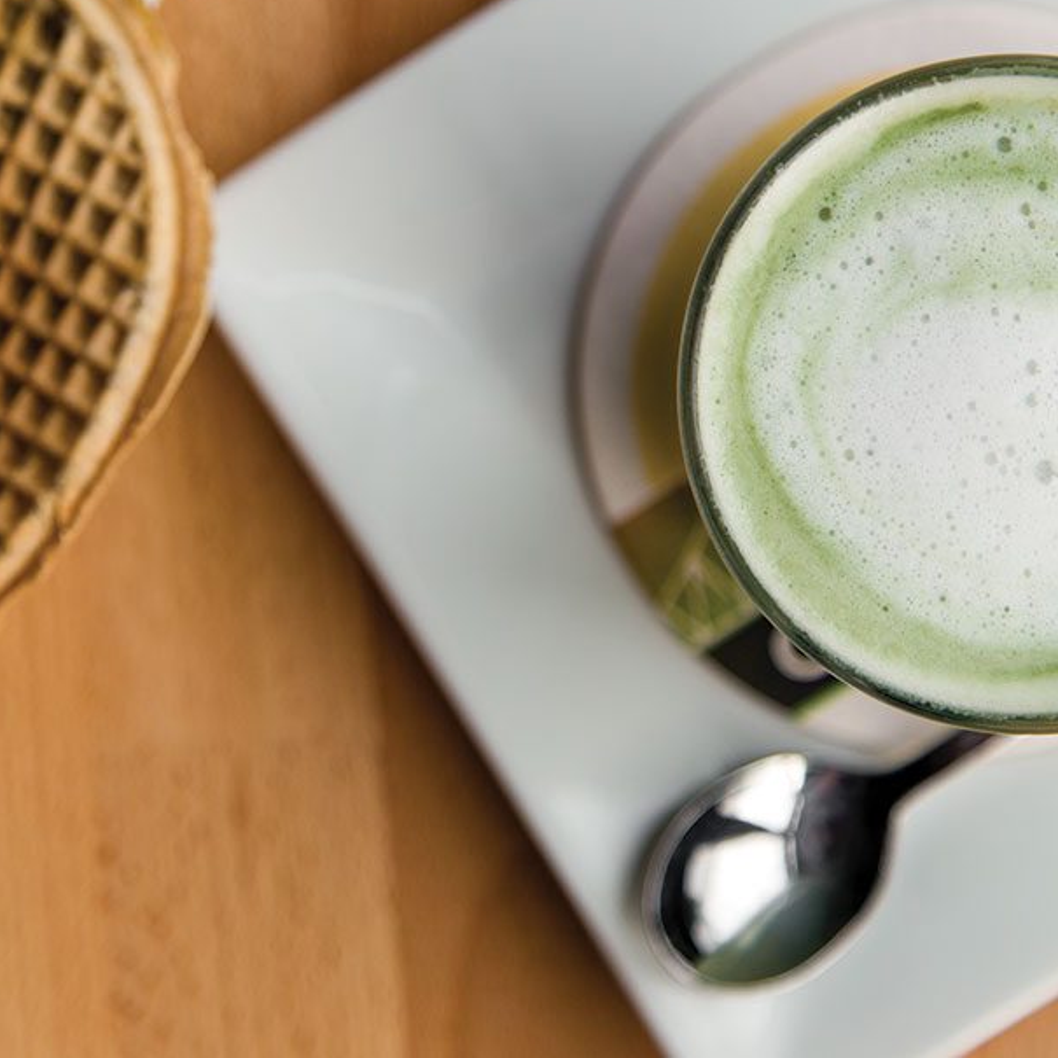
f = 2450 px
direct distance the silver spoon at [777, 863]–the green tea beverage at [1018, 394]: 3.2 inches
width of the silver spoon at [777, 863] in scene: 1.0 inches
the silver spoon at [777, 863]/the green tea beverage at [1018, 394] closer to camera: the green tea beverage
